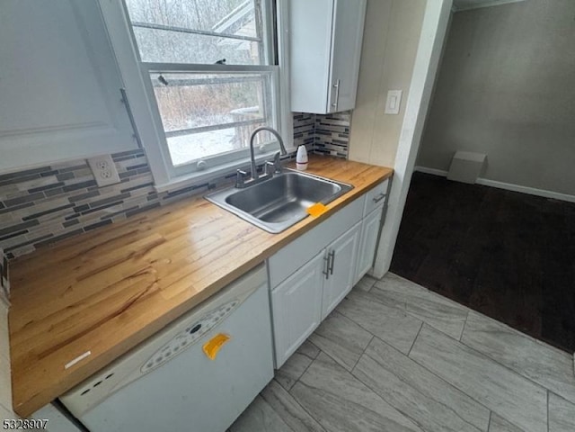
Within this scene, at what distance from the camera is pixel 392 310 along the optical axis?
166 cm

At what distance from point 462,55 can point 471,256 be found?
2.94 meters

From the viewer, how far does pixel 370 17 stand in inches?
53.2

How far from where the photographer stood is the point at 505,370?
131 cm

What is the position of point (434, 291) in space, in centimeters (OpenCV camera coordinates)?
(109, 56, 180)

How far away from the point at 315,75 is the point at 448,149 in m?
3.41

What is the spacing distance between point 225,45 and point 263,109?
0.39 meters

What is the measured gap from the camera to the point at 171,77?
1088mm

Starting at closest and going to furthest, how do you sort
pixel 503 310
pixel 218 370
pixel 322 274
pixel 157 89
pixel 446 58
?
pixel 218 370
pixel 157 89
pixel 322 274
pixel 503 310
pixel 446 58

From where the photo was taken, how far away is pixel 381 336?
1.51 metres

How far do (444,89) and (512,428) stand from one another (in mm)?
3997

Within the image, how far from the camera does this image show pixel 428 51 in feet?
3.91

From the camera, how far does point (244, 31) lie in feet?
4.21

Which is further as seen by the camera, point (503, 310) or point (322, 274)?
point (503, 310)

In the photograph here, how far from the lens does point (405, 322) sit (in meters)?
1.58

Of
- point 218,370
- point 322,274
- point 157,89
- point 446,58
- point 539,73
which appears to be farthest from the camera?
point 446,58

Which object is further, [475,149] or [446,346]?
[475,149]

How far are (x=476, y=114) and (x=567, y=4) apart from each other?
122 centimetres

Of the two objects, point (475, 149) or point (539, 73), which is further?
point (475, 149)

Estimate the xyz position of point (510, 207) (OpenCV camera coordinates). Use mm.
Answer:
(2712, -104, 2930)

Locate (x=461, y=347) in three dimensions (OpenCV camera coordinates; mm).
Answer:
(1028, 778, 1426)

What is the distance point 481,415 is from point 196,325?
1.40 m

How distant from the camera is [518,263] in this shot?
6.66ft
